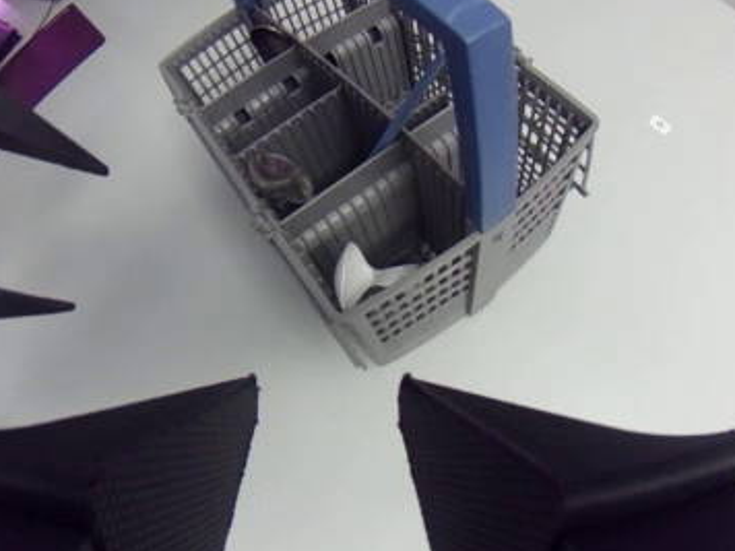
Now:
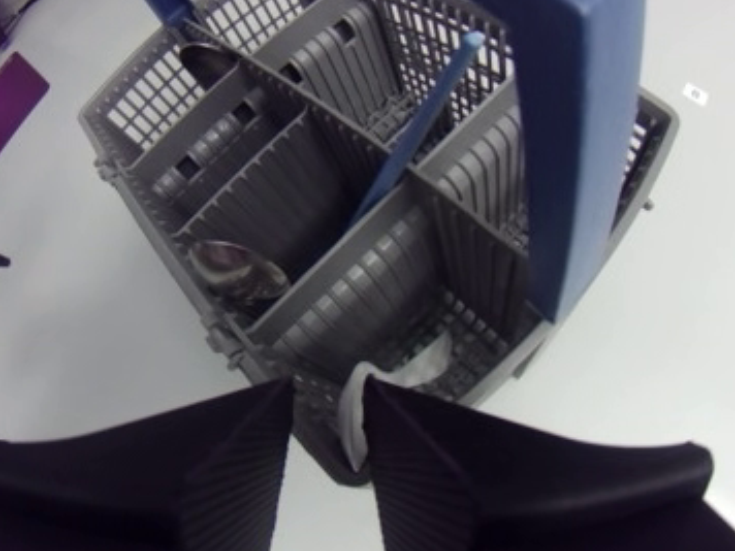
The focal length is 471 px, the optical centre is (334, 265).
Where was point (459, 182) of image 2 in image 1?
[439, 150]
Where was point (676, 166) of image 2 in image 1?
[628, 177]
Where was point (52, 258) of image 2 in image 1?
[95, 186]
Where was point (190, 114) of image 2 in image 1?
[251, 78]
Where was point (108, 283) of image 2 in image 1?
[146, 210]
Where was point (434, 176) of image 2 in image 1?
[422, 141]
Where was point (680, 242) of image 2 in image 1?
[621, 235]
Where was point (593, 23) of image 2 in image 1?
[474, 48]
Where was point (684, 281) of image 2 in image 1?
[620, 266]
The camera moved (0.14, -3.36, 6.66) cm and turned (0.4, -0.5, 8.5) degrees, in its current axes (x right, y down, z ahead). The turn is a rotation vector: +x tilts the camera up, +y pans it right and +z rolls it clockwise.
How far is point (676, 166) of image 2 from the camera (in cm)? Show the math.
Same point in image 1: (628, 177)
Lens distortion: too large to triangulate
Depth by eye ≈ 22.0 cm
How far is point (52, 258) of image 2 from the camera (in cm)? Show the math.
Same point in image 1: (95, 186)
Lens distortion: too large to triangulate
Depth by eye ≈ 34.9 cm
